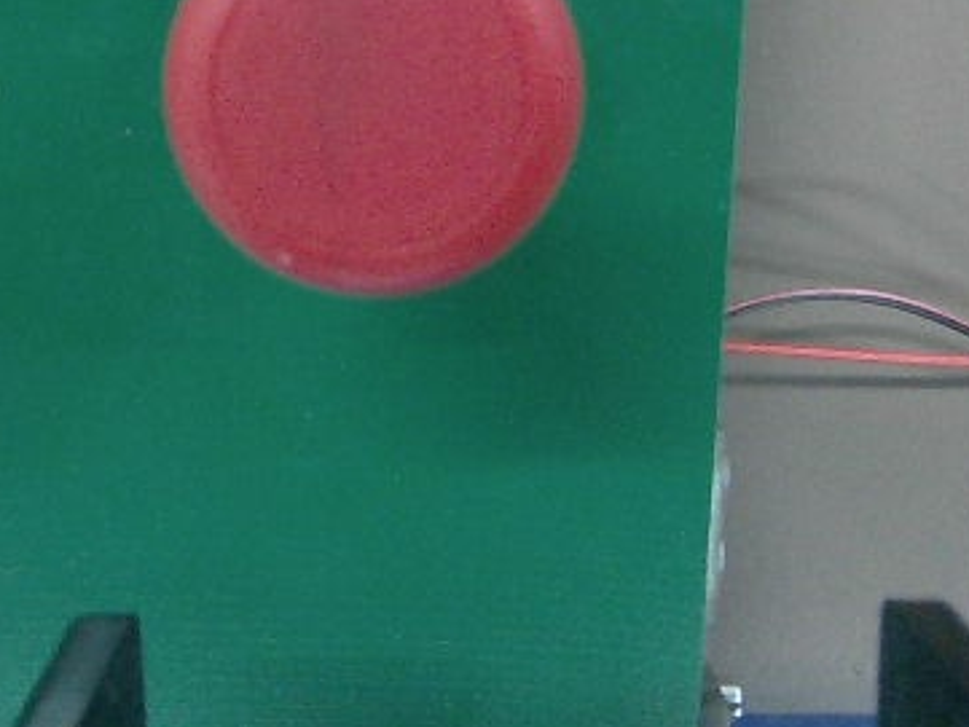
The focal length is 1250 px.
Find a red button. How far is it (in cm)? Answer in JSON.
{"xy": [379, 68], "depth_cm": 16.0}
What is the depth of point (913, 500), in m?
0.27
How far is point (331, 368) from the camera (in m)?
0.19
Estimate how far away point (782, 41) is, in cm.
25.7
